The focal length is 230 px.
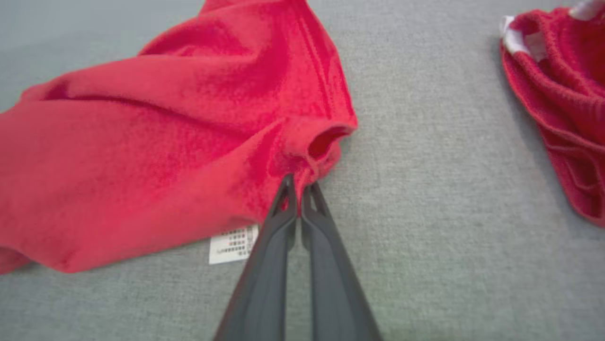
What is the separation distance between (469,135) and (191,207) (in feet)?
0.504

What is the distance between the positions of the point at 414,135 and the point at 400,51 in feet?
0.245

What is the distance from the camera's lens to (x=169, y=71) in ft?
0.381

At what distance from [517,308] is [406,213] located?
0.057 metres

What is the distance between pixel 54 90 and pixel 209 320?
145 mm

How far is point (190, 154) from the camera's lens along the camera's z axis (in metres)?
0.128

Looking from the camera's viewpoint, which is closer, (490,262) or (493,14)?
(490,262)

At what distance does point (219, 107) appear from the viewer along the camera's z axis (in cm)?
12.4

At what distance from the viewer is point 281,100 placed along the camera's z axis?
5.28 inches

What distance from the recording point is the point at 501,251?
10.2 centimetres

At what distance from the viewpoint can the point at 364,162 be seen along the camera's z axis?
128 millimetres

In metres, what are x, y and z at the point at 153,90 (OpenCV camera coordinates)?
(-0.075, -0.040, 0.115)

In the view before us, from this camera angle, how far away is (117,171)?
0.122 metres

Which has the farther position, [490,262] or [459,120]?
[459,120]

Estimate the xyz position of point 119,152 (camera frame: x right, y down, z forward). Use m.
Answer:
(-0.098, -0.010, 0.122)

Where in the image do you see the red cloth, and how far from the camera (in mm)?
[141, 156], 124 mm

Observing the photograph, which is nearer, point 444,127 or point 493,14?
point 444,127

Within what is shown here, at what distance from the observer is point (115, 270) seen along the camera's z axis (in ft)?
0.393
